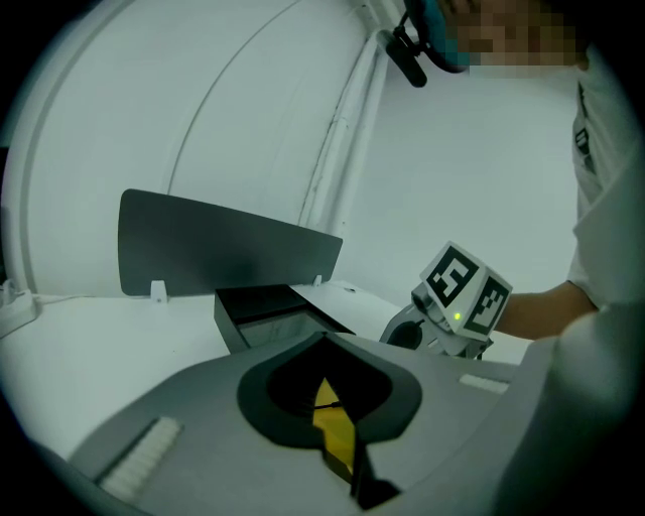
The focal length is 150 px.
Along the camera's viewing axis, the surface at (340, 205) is 31in out.
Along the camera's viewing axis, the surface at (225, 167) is 15in out.
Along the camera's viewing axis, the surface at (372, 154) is 34in out.
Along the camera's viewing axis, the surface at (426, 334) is 6in out.
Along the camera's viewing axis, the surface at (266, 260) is 19in out.
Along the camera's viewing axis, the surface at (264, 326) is 10in out.
